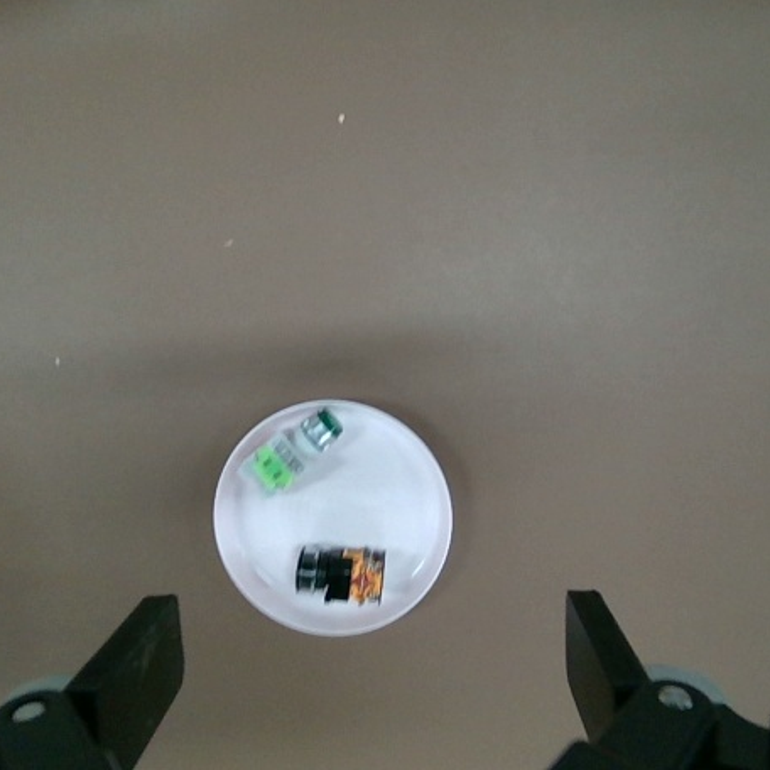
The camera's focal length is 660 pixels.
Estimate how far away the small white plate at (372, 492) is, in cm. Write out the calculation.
Physical size ≈ 18.3 cm
Edge pixels: (215, 518), (451, 518)
Apparent size = 451 - 215 = 236 px
Depth = focal length × physical size / apparent size = 660 × 18.3 / 236 = 51.2 cm
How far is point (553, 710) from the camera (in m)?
0.53
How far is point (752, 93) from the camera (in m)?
0.48
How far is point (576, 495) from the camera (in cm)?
51.3
